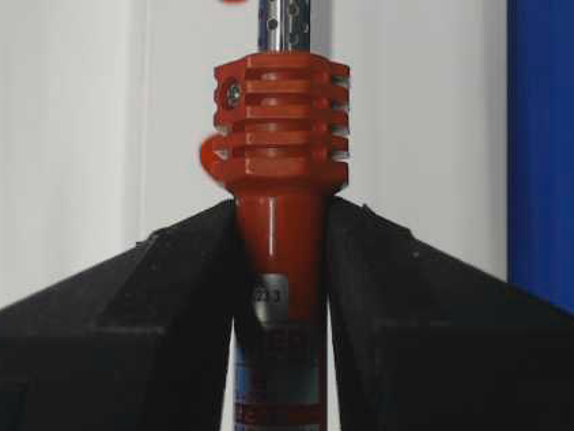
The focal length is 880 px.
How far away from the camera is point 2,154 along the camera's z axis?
0.295 m

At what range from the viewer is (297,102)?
0.148 meters

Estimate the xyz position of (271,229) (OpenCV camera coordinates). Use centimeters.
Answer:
(-0.3, 0.2, 14.9)

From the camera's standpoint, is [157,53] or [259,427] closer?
[259,427]

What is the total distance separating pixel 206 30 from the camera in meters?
0.306

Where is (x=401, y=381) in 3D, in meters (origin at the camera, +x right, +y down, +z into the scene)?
(0.010, 0.015, 0.078)

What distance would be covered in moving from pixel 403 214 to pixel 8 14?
0.508 ft

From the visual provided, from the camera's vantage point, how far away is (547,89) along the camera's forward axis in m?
0.338

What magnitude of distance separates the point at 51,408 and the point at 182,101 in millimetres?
238

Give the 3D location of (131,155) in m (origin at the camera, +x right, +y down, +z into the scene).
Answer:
(-0.054, -0.021, 0.304)

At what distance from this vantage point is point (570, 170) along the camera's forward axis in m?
0.339

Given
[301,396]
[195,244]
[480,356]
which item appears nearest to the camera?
[480,356]

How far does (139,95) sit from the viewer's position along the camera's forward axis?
11.98 inches

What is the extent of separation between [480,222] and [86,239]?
0.144 m

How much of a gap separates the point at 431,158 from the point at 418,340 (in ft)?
0.817

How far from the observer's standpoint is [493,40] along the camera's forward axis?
0.332 meters

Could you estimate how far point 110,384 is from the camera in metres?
0.077

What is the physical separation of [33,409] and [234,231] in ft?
0.248

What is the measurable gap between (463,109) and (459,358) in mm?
259

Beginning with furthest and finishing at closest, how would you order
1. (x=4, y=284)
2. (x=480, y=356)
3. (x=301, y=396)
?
1. (x=4, y=284)
2. (x=301, y=396)
3. (x=480, y=356)

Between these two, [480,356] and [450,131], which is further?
[450,131]

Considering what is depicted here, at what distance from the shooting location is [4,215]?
0.295 m
